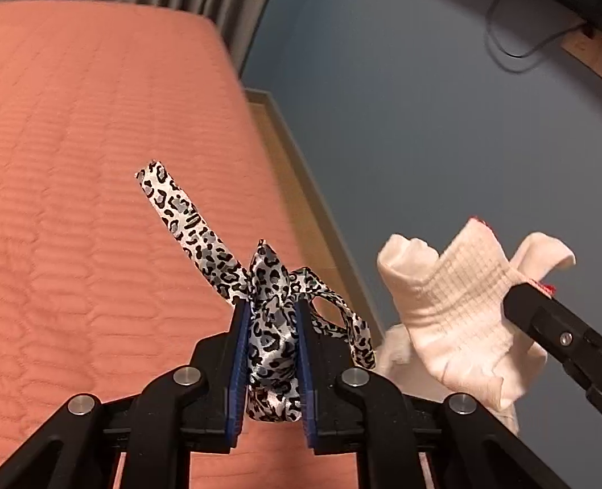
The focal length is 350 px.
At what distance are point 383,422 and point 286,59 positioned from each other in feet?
5.64

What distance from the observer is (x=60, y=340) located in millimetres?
242

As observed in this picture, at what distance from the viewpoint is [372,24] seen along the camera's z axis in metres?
0.98

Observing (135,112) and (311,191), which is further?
(311,191)

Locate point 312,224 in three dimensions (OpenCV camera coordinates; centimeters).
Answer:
(4.2, -7.2, 126.4)

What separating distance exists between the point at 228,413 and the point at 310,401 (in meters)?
0.02

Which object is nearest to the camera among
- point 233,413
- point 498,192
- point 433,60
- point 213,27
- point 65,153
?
point 233,413

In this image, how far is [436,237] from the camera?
2.760ft

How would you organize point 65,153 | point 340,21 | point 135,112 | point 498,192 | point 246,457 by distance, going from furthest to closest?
1. point 340,21
2. point 498,192
3. point 135,112
4. point 65,153
5. point 246,457

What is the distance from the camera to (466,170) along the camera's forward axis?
751 millimetres

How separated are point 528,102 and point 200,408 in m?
0.80

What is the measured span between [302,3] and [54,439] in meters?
1.73

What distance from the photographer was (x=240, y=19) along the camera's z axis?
1.38 metres

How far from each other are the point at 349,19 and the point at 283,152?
0.64 m

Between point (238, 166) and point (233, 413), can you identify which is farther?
point (238, 166)

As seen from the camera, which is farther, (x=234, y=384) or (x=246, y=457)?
(x=246, y=457)

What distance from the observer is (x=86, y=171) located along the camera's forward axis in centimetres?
36.8

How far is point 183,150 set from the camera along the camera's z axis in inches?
18.28

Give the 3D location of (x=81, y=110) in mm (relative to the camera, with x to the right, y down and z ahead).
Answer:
(-333, -202, 431)

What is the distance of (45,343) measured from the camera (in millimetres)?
233

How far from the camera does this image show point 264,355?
0.362 feet

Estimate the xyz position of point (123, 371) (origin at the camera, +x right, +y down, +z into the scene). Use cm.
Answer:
(-14.7, 10.9, 25.5)

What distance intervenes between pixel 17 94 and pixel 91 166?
0.816ft
